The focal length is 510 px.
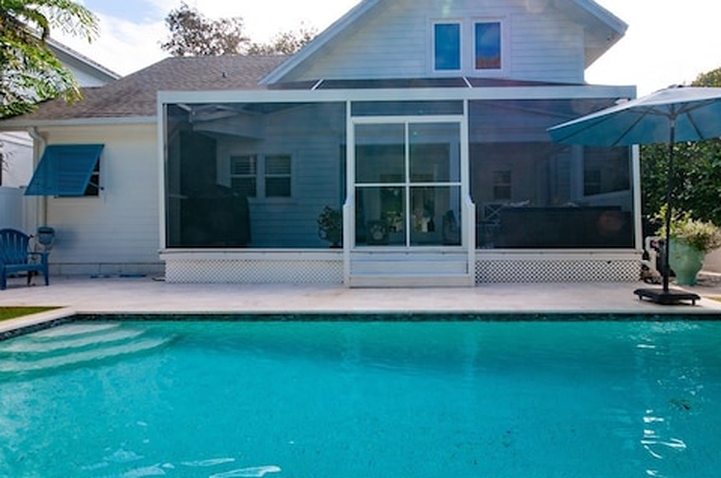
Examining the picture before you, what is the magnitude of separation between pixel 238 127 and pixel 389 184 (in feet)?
12.3

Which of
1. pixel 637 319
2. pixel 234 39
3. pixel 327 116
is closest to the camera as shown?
pixel 637 319

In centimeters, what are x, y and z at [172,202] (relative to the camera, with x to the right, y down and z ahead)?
(-360, -72, 1000)

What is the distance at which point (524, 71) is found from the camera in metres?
11.6

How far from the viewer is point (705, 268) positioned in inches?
489

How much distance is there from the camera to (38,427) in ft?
11.9

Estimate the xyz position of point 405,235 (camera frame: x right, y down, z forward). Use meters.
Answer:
(0.88, -0.08, 9.72)

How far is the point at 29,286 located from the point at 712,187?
42.2 ft

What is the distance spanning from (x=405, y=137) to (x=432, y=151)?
79 centimetres

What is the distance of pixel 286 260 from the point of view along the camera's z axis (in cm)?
985

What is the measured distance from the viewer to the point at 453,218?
32.3 ft

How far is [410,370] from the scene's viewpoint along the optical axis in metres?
4.72

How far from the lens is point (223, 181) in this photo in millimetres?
11528

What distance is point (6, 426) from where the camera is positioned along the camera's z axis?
3667 mm

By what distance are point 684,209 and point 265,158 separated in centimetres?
921

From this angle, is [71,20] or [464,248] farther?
[71,20]

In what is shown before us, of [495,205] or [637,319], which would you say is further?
[495,205]

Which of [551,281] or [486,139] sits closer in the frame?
[551,281]

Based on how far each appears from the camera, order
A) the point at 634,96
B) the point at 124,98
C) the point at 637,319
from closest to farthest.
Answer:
1. the point at 637,319
2. the point at 634,96
3. the point at 124,98

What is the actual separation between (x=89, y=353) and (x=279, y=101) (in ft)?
18.9

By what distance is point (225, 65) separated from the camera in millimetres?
15206

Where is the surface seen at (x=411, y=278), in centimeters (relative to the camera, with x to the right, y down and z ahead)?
(92, 70, 901)

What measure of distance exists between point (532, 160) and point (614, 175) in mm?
2509
